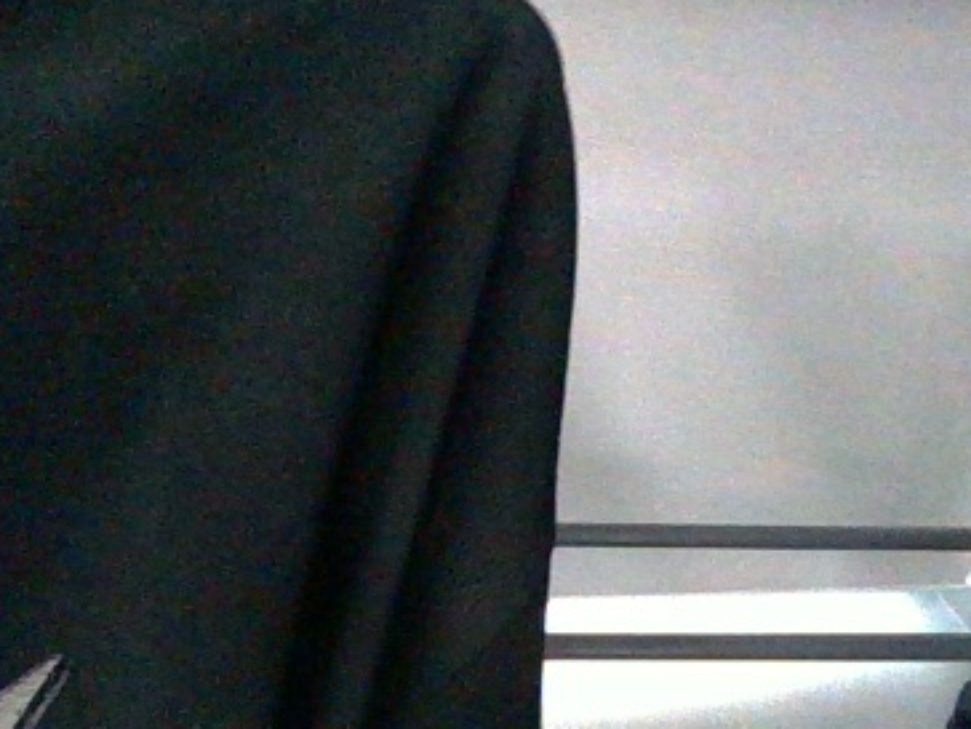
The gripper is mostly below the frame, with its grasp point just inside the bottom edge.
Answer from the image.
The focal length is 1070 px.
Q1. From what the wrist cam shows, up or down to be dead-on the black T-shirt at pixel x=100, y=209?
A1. up

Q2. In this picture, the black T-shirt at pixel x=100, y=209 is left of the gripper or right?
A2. left

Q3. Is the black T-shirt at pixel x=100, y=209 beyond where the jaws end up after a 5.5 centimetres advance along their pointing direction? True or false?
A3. true

